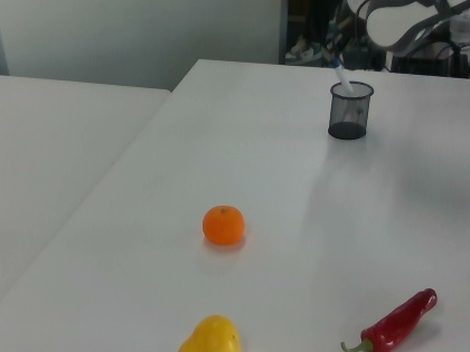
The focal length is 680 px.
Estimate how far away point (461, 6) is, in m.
1.035
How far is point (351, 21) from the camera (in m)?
1.311
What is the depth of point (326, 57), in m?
1.442
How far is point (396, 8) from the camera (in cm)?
111.0
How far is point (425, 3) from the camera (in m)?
1.070
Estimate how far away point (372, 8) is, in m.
1.149
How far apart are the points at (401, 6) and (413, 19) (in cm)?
3.0
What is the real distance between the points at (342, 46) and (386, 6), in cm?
26.5
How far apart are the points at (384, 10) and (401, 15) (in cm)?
3.1
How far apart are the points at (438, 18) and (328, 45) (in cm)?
30.7
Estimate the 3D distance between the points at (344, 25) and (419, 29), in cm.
24.5
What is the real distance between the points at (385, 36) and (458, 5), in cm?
13.1
